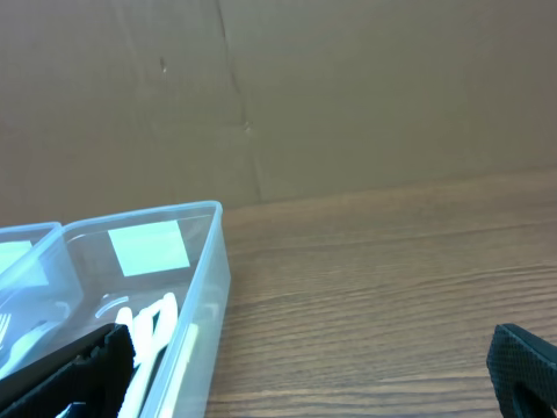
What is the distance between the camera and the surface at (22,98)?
601mm
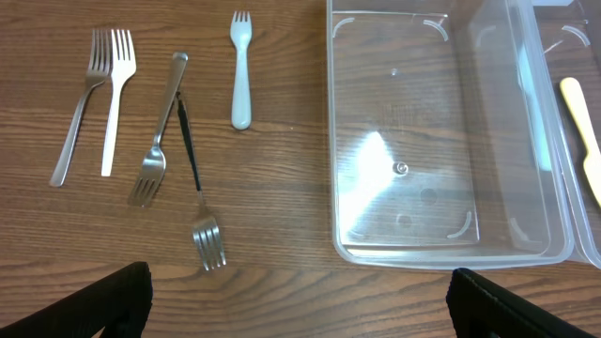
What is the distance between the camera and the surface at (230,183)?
329mm
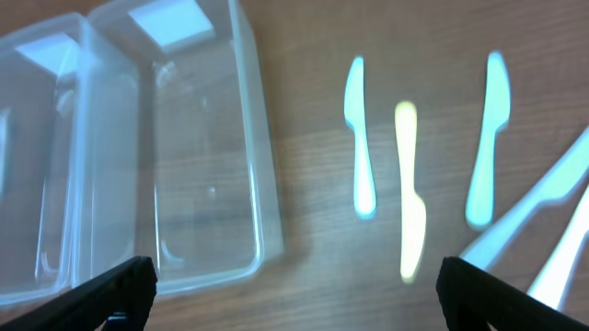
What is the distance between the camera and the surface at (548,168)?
269mm
